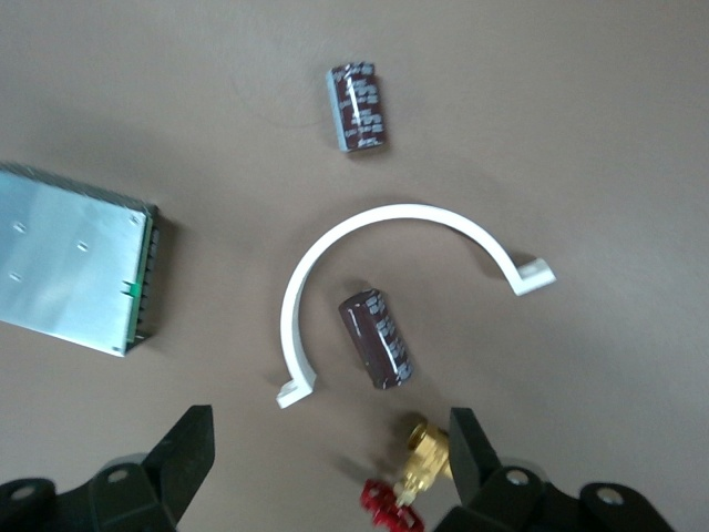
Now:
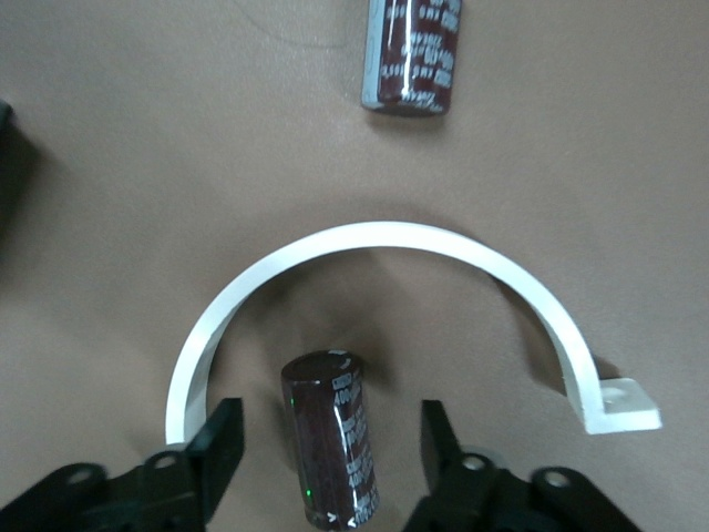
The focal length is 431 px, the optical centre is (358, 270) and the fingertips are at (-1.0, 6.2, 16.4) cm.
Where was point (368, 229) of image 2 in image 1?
[365, 215]
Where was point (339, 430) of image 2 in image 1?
[376, 328]
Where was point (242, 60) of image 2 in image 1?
[270, 144]
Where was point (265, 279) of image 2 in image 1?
[316, 257]
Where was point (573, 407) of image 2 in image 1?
[508, 284]
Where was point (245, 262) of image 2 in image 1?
[302, 252]
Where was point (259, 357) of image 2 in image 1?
[324, 306]
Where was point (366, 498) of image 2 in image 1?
[403, 365]
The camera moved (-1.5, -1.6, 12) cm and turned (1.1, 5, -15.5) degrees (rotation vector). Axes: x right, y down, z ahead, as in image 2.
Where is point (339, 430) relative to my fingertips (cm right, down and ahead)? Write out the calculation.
Match in image 1: (376, 328)
Lens distortion: small
With the camera's turn undone = (376, 328) rotated by (-1.1, -5, 15.5) degrees = (321, 334)
Disparity in y = 334 - 430 = -96 px
Pixels from centre = 334 - 270 = 64 px
Depth = (focal length * move down - pixels from centre * move ahead) / disparity = (431 * (-1.6) - 64 * 12) / (-96) = (-689.6 - 768) / (-96) = -1457.6 / (-96) = 15.2 cm
Right of the camera = (x - centre x) * depth / focal length = (339 - 358) * 15.2 / 431 = -0.7 cm
Down from the camera = (y - centre y) * depth / focal length = (430 - 270) * 15.2 / 431 = 5.6 cm
From the fingertips = (right, down, depth) - fingertips = (-0.7, 5.6, 15.2) - (-1.0, 6.2, 16.4) = (0.3, -0.6, -1.2) cm
If I closed now, would that point be between the fingertips? yes
